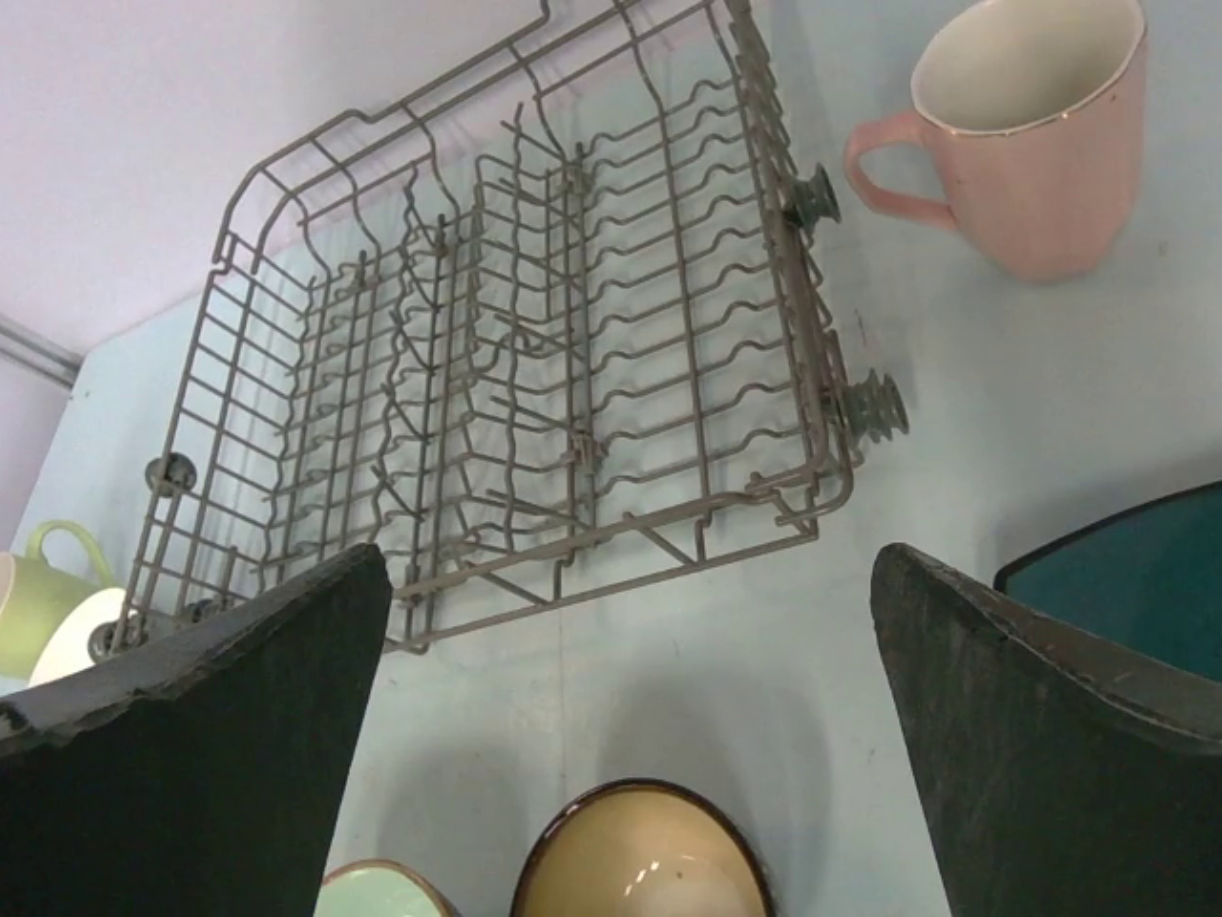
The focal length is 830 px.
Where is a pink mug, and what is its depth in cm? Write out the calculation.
Pixel: (1041, 86)
Edge pixels: (853, 131), (1141, 142)
Size in pixels = √((1141 - 853)² + (142 - 131)²) = 288 px
Actual size ≈ 11.1 cm
Distance from the camera = focal length × actual size / size in pixels = 830 × 11.1 / 288 = 32.0 cm
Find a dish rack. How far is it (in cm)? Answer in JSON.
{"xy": [512, 386], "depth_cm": 54.1}
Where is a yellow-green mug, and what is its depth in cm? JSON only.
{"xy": [18, 597], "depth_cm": 56.7}
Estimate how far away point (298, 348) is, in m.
0.701
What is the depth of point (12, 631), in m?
0.562
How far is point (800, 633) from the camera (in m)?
0.381
